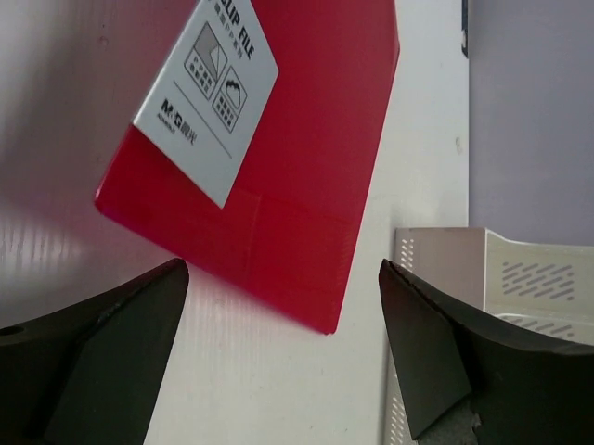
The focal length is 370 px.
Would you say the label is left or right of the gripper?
Left
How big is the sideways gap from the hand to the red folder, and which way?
0.005 meters to the left
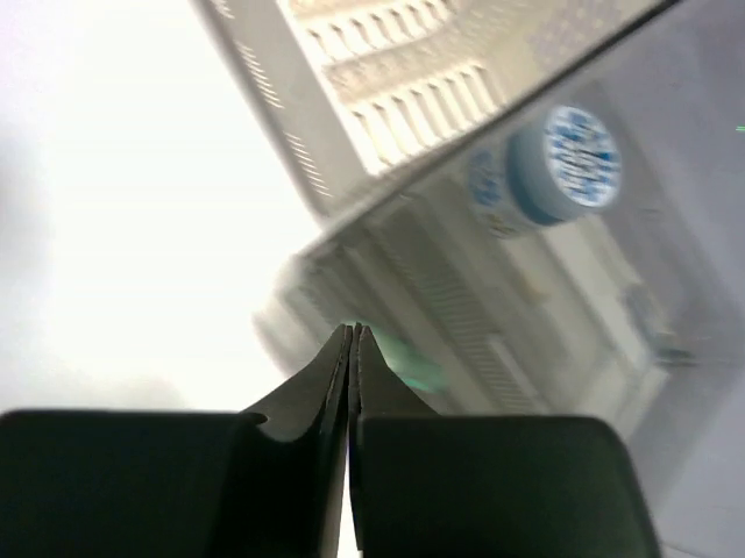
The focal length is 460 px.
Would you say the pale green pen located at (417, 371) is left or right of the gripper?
Right
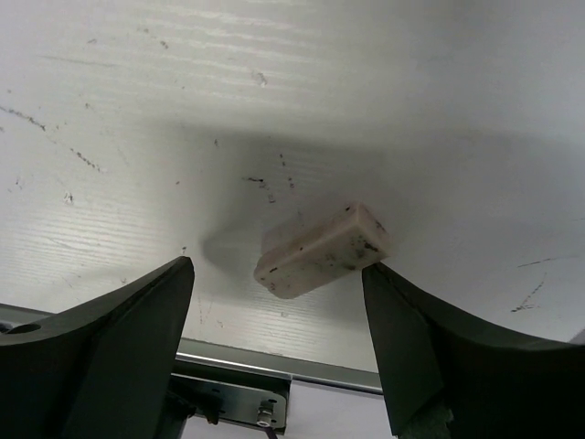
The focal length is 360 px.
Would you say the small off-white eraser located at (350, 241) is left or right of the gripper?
Right
